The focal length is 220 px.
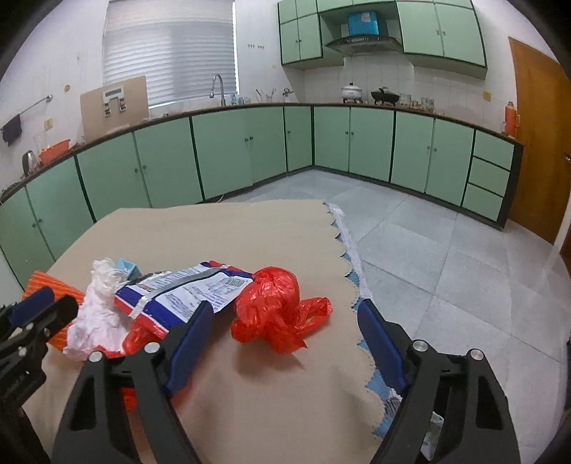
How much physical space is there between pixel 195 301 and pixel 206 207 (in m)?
0.277

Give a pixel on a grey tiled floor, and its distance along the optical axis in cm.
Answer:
(445, 256), 100.6 cm

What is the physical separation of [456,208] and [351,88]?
5.238 feet

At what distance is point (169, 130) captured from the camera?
3.993 ft

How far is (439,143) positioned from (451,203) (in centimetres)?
52.5

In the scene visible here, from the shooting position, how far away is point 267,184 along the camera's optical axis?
205.8 centimetres

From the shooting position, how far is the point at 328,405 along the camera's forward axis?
11.5 cm

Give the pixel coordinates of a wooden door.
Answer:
(539, 142)

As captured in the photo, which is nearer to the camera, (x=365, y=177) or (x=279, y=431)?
(x=279, y=431)

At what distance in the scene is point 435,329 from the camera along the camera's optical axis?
650 mm

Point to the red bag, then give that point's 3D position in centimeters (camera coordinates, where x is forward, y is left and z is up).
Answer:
(278, 307), at (15.0, 0.5, -4.5)

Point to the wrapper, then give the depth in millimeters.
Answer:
[188, 293], 164 millimeters

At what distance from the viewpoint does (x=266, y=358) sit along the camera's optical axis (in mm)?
151

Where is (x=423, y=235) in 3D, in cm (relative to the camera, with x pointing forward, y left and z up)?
(119.2, -86.7, 5.0)

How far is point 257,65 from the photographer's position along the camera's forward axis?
190.4 centimetres

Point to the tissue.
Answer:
(96, 317)

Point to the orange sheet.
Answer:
[43, 281]

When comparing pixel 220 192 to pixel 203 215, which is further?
pixel 220 192

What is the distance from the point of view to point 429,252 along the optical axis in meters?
1.050

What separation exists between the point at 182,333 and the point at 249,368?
0.085m

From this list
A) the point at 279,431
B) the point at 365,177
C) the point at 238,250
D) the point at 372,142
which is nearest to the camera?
the point at 279,431

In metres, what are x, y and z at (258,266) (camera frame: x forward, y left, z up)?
(0.242, 0.030, -0.026)

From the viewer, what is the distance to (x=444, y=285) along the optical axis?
834 mm
